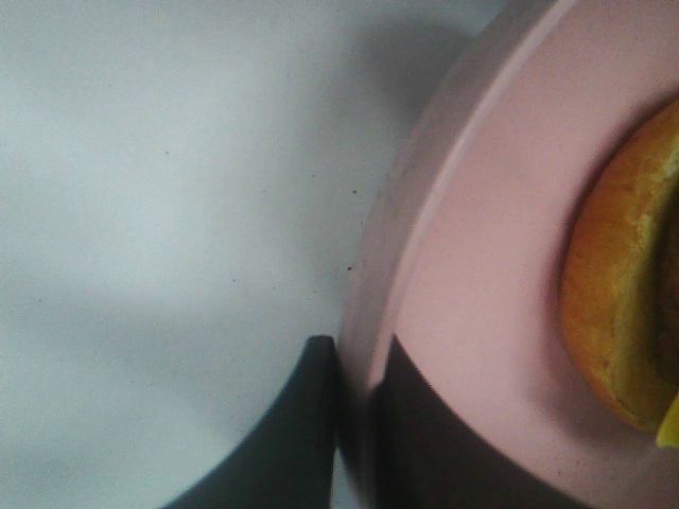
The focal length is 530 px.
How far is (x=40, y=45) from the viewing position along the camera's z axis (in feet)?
0.429

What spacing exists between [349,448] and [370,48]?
139mm

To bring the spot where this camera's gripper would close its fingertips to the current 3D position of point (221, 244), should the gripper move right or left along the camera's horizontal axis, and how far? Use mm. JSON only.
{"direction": "left", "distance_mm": 41}

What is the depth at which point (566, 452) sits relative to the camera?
0.508ft

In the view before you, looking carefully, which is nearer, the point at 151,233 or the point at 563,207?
the point at 563,207

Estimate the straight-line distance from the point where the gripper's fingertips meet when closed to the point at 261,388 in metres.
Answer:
0.103

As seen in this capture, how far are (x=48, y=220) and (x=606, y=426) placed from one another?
17.0cm

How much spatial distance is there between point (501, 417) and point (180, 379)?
4.31 inches

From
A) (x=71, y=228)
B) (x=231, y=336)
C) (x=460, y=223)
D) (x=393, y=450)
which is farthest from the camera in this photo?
(x=231, y=336)

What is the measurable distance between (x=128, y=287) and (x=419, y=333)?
3.70 inches

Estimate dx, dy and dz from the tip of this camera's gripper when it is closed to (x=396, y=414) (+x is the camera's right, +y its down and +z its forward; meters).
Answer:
(0.009, -0.003, -0.037)

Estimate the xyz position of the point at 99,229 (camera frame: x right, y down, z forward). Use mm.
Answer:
(-70, -2, 155)

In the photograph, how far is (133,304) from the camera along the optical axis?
0.553 ft

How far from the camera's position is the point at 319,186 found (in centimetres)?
19.8

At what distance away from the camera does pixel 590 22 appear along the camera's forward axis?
0.116m

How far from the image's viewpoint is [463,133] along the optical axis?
0.269 ft

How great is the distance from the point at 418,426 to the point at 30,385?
0.427ft

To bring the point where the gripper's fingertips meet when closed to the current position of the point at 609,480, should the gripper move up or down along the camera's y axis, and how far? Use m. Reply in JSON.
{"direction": "down", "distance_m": 0.042}

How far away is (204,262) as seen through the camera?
179 millimetres

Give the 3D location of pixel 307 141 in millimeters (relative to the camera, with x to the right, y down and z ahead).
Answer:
(-12, -33, 187)

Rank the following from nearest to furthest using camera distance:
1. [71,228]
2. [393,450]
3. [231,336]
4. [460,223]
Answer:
[393,450]
[460,223]
[71,228]
[231,336]

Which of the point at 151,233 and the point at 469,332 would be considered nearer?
the point at 469,332

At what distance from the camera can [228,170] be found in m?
0.173

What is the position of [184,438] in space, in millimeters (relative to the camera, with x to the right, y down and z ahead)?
(-58, 76, 199)

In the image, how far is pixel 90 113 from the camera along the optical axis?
0.143 metres

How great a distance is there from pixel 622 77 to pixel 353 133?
9.3 centimetres

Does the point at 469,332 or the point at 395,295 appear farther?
the point at 469,332
